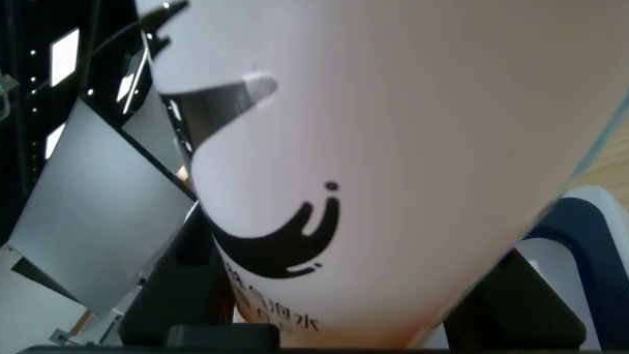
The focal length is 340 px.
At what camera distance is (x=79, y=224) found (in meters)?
0.699

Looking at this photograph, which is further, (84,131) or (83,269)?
(83,269)

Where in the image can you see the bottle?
[392,126]

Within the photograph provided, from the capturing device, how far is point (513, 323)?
0.228 feet

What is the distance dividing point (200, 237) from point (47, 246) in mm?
876

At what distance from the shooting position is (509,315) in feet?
0.233

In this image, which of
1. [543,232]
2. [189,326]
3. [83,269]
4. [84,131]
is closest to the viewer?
[189,326]

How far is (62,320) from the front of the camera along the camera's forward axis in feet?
13.420

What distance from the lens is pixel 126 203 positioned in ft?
2.159

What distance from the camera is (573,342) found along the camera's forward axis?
0.067m

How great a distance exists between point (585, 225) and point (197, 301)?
0.423 ft

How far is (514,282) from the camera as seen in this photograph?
0.079 m

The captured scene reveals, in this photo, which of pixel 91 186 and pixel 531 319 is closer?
pixel 531 319

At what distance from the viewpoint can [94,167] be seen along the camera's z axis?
0.621 metres

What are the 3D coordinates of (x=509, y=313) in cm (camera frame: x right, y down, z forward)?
(4.0, 2.8, 7.2)

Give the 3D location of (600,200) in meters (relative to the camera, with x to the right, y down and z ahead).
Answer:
(0.101, 0.008, 0.123)

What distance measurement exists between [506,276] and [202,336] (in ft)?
0.222

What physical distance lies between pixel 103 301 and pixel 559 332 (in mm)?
974
